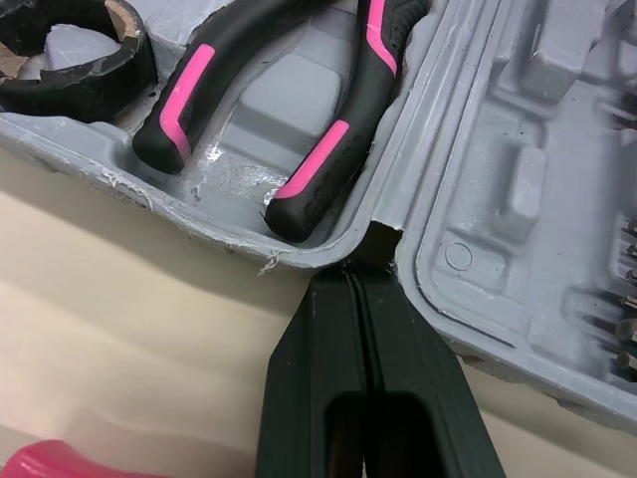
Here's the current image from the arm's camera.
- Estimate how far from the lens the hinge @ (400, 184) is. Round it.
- 10 centimetres.
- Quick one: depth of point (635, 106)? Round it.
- 13 centimetres.
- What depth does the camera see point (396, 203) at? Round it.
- 9 centimetres.
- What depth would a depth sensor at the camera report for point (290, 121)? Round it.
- 11 centimetres.
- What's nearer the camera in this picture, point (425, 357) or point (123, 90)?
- Point (425, 357).
